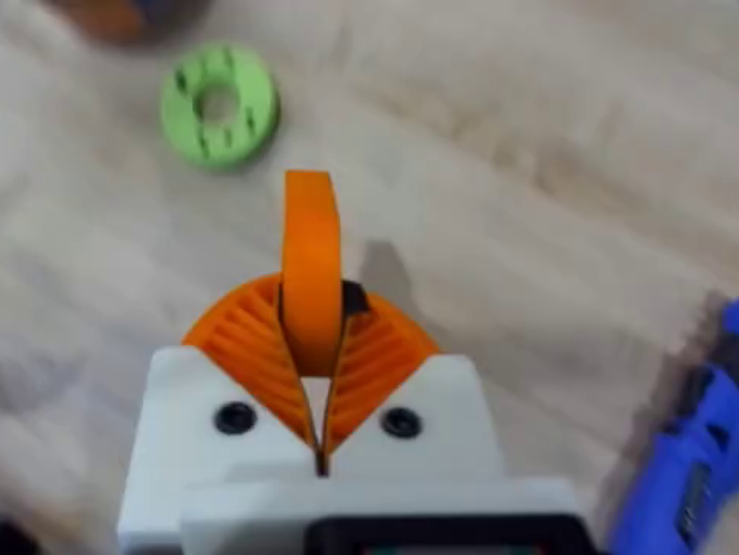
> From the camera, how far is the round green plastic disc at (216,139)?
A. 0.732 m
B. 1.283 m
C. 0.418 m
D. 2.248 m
C
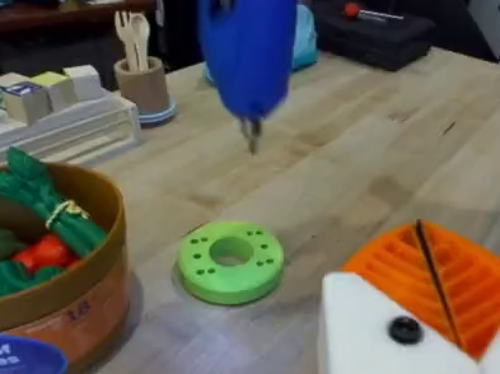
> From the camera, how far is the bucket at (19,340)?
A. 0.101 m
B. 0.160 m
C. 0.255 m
C
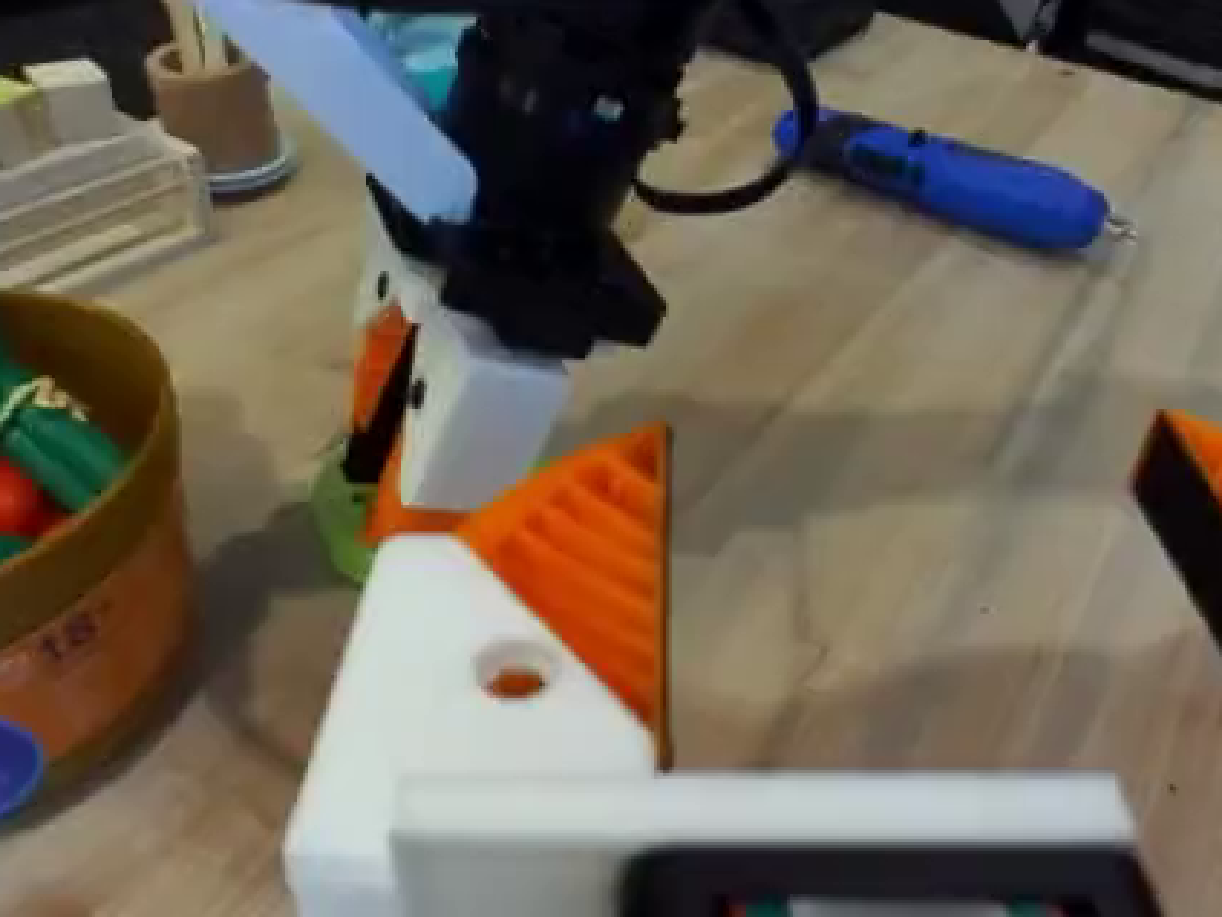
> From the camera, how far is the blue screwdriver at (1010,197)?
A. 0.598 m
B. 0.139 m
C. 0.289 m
A
